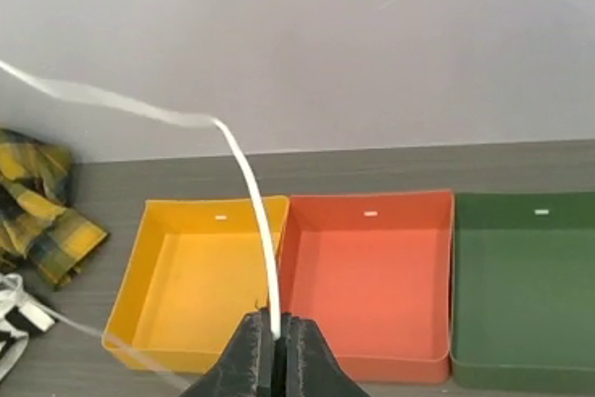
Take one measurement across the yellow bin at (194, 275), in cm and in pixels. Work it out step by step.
True span ≈ 20.8 cm
Edge pixels: (169, 367), (223, 200)
Apparent span = √((223 - 169)² + (367 - 200)²) = 176 px
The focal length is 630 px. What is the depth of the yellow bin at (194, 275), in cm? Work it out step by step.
Distance from the camera = focal length · true span / apparent span = 630 · 20.8 / 176 = 74.5 cm
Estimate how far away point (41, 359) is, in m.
0.761
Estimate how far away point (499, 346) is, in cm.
63.6
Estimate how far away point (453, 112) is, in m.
0.756
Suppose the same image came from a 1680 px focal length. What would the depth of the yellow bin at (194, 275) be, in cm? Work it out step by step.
Distance from the camera = focal length · true span / apparent span = 1680 · 20.8 / 176 = 198.5 cm
